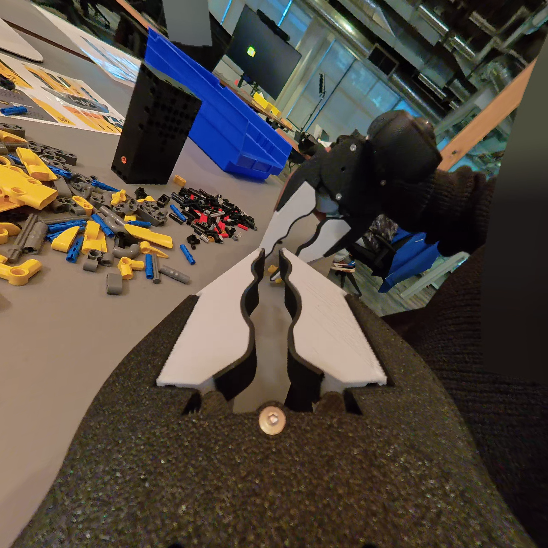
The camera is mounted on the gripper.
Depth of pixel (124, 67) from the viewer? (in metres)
Roughly 0.518 m from the viewpoint.
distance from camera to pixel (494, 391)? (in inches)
Its depth is about 6.1 in.
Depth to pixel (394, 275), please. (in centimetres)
About 196.4 cm.
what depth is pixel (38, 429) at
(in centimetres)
Roughly 9.6 cm from the viewpoint.
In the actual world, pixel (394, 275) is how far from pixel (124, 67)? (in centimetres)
About 204.4 cm apart.
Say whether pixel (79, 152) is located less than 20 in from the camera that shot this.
Yes.
